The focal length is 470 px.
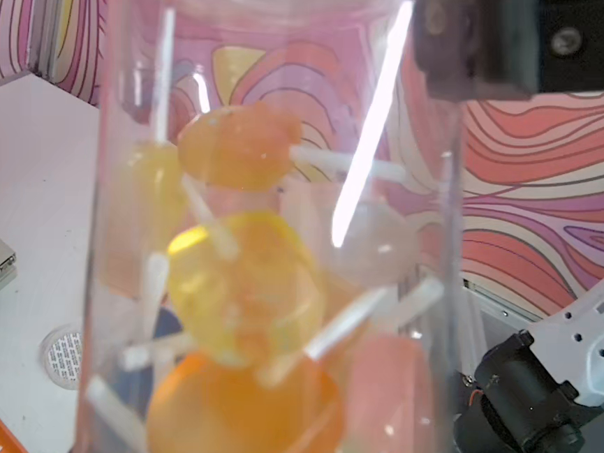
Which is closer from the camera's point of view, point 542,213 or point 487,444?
point 487,444

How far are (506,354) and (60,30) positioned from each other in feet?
2.568

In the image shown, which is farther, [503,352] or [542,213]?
[542,213]

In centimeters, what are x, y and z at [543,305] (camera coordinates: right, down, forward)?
(36.6, 10.7, 82.6)

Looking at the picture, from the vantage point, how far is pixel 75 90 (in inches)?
31.02

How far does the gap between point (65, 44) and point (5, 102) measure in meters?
0.175

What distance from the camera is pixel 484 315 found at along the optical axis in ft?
2.549

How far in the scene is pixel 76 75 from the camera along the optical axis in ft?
2.538

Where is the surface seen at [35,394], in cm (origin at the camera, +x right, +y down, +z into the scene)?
(-22.9, 13.3, 38.5)

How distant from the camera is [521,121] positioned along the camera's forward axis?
2.257 feet

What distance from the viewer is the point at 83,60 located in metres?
0.757

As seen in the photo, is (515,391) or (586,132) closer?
(515,391)

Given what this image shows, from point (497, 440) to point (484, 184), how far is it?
373 millimetres

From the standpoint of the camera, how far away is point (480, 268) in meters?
0.814

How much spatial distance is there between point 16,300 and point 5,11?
1.562ft

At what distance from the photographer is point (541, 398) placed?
17.71 inches

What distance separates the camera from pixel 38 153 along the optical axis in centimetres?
59.0
